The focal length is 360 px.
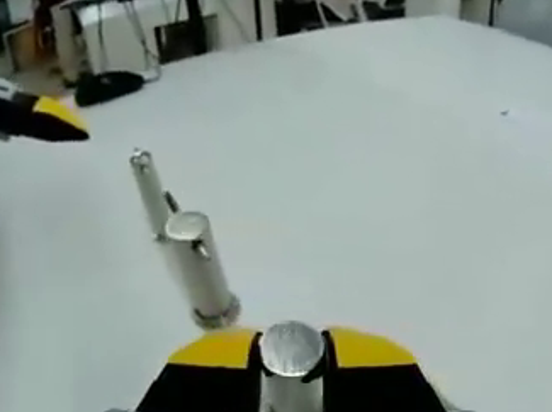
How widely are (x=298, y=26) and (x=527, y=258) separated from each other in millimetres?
2445

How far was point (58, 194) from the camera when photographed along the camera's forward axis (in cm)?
28.9

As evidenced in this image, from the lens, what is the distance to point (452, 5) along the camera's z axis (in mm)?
2800

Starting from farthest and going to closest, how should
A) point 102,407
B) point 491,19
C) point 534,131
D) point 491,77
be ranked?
point 491,19 → point 491,77 → point 534,131 → point 102,407

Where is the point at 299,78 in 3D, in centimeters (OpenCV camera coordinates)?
(3.2, -17.3, 46.9)

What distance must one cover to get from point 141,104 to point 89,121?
0.076 metres

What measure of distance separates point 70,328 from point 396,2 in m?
3.865

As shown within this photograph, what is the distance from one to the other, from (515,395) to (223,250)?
7.41 inches

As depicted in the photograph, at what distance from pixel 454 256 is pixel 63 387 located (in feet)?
0.774

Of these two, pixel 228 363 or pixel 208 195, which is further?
pixel 208 195

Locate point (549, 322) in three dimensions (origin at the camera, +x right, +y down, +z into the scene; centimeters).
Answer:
(15.2, 7.0, 15.2)

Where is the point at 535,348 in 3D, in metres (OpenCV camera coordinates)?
(0.135, 0.079, 0.143)

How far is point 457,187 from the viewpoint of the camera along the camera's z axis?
25.5 cm

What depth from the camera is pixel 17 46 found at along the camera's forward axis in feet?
11.762

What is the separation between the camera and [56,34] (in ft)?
9.563

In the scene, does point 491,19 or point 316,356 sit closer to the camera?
point 316,356

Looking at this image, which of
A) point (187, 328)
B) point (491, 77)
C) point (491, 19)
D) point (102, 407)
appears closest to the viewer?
point (102, 407)

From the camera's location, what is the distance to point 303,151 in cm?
31.4

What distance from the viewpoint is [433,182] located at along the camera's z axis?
0.865 feet

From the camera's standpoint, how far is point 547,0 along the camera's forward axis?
647 millimetres

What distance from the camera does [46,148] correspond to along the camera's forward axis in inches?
14.50

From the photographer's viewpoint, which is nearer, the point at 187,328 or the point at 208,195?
the point at 187,328

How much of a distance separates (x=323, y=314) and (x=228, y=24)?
211.3 cm
